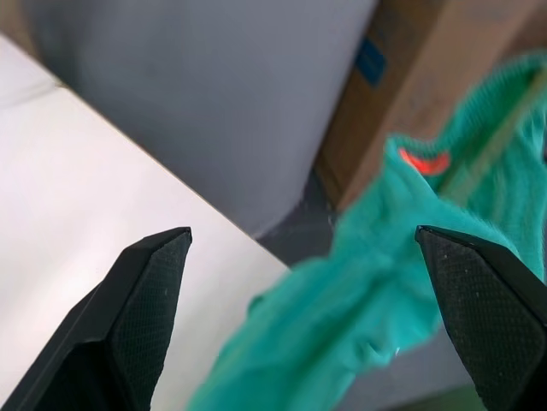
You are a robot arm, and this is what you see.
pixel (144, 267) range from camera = 7.4 centimetres.
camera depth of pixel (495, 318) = 7.0 centimetres.
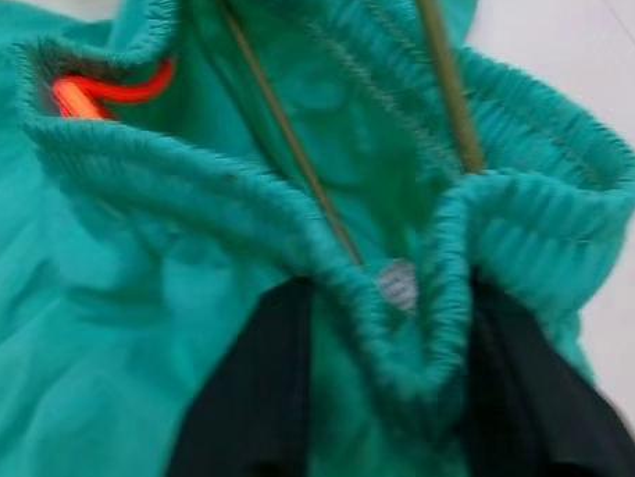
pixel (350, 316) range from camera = 8.2 centimetres.
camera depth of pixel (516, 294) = 8.9 centimetres.
